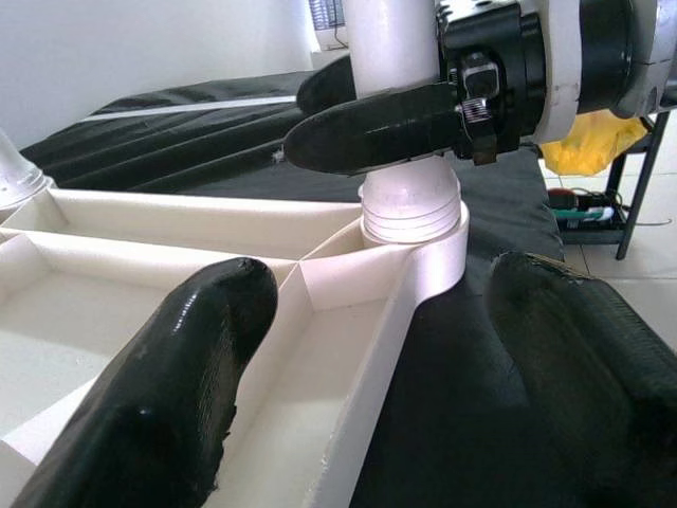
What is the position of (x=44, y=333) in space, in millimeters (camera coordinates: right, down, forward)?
(-188, 54, 271)

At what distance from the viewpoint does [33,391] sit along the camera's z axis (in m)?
0.234

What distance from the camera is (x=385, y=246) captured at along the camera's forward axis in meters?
0.225

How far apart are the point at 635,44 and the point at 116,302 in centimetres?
29.8

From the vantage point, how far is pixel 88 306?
28.3 centimetres

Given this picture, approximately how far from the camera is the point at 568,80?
0.485ft

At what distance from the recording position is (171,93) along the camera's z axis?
0.810 meters

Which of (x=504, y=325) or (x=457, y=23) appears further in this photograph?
(x=457, y=23)

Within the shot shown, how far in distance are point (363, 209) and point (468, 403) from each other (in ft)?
0.363

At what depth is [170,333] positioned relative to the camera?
65mm

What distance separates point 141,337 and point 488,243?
0.820 feet

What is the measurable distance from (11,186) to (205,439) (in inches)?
15.53

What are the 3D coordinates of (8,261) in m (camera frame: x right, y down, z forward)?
(-0.240, 0.010, 0.309)

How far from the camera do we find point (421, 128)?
15.6cm

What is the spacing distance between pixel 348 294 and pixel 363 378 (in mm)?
75

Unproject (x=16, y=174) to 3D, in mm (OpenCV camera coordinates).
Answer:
(-270, -62, 355)

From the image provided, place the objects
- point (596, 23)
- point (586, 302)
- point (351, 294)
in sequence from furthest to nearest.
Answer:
point (351, 294)
point (596, 23)
point (586, 302)

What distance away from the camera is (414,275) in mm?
227

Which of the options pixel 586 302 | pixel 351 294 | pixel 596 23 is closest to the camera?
pixel 586 302

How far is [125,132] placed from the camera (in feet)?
2.157

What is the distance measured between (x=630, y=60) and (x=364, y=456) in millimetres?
177

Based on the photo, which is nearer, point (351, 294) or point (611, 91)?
point (611, 91)
